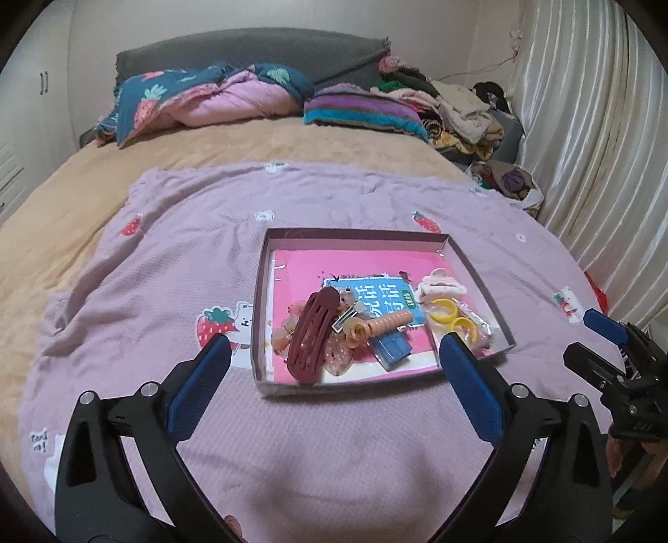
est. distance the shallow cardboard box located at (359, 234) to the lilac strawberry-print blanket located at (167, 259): 0.287 meters
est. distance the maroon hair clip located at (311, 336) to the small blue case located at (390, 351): 0.082 meters
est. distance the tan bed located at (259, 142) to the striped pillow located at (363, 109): 0.541 meters
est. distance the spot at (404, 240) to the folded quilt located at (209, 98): 1.075 meters
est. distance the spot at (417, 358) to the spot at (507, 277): 0.265 meters
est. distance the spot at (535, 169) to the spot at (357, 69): 1.514 meters
